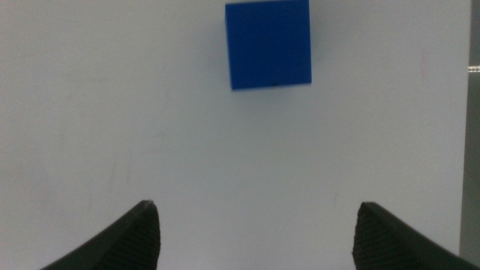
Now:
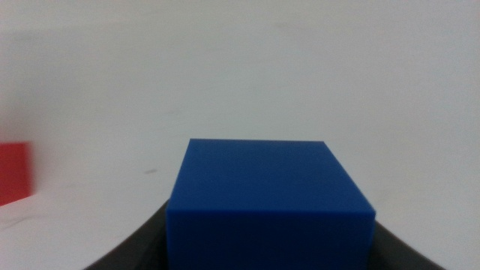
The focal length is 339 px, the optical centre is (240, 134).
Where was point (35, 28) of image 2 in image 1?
out of view
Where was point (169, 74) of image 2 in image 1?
out of view
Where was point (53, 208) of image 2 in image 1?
out of view
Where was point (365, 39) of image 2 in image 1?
out of view
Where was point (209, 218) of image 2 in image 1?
moved
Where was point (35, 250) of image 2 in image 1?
out of view
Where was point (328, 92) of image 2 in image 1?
out of view
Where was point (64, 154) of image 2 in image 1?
out of view
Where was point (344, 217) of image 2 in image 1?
on the gripper
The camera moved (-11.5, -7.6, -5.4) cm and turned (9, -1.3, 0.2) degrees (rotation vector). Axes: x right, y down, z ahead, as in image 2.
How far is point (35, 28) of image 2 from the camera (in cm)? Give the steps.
Same point in image 1: out of view, so can't triangulate
Depth by eye ≈ 31.2 cm
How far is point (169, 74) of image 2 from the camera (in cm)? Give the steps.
Same point in image 1: out of view, so can't triangulate
Depth by eye ≈ 31.4 cm
